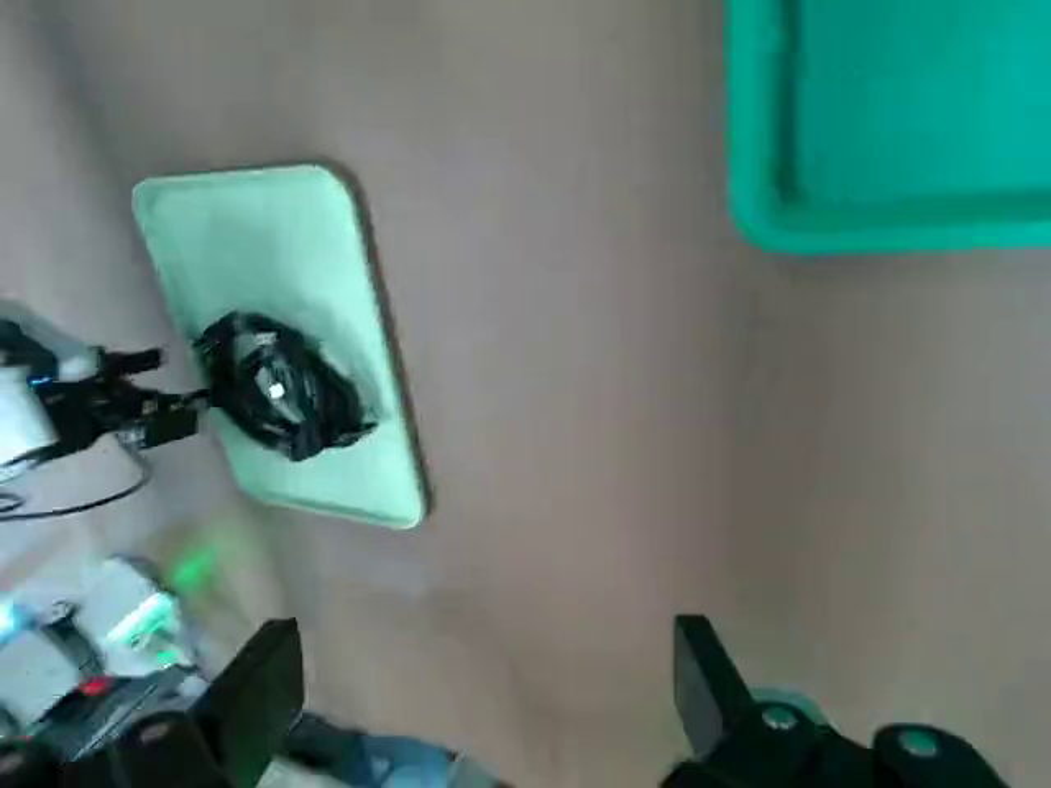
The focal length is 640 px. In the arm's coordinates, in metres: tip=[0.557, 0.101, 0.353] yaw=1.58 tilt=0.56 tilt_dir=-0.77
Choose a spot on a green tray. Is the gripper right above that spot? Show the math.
Green tray: at (892, 119)
Going straight down, the gripper lands at: (720, 250)
Offset right in the image ≈ 0.086 m
Offset up in the image ≈ 0.087 m
Image right, in the arm's axes = (cos(yaw), sin(yaw)) = (cos(1.58), sin(1.58)) = (-0.009, 1.000)
Image up, in the arm's axes = (-sin(yaw), cos(yaw)) = (-1.000, -0.009)
Move = offset right × image right + offset up × image up = 0.086 × (-0.009, 1.000) + 0.087 × (-1.000, -0.009) = (-0.088, 0.085) m
Goal = tip + move = (0.557, 0.101) + (-0.088, 0.085) = (0.469, 0.186) m
Length of the move = √((-0.088)² + 0.085²) = 0.122 m
Lined up (within 0.02 m)? 0.122 ≥ 0.02, so no
